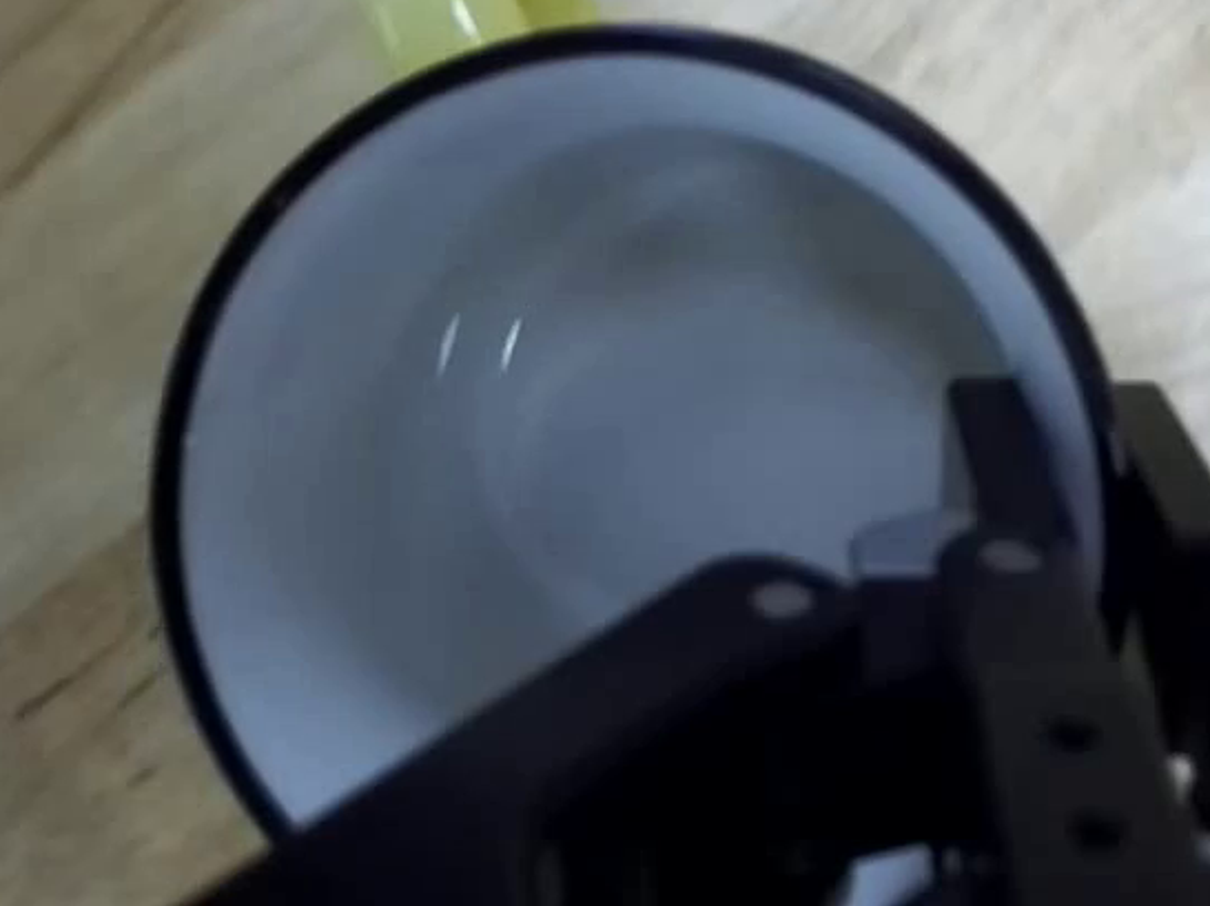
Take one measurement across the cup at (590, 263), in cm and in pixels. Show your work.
Real span: about 8.3 cm
Edge pixels: (166, 401), (953, 147)
Span in the image = sqrt((953 - 166)^2 + (401 - 147)^2) = 827 px
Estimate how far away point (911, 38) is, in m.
0.24
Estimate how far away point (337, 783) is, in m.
0.17
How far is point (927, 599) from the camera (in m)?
0.13
